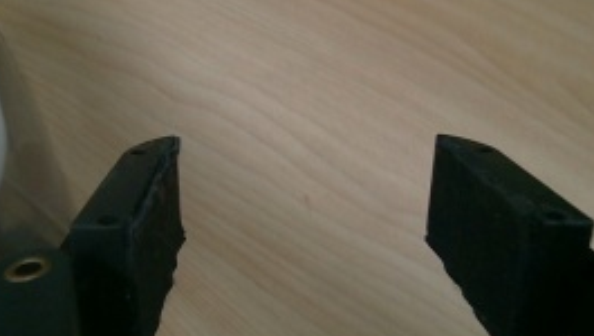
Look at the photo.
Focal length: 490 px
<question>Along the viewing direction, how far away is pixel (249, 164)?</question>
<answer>About 254 millimetres</answer>
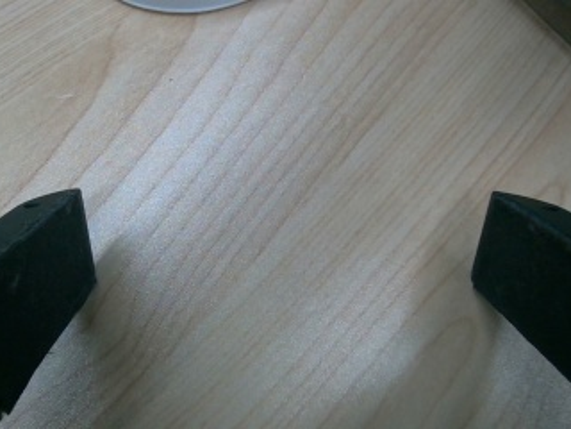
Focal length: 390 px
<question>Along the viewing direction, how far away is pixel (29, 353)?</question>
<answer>About 61 millimetres</answer>
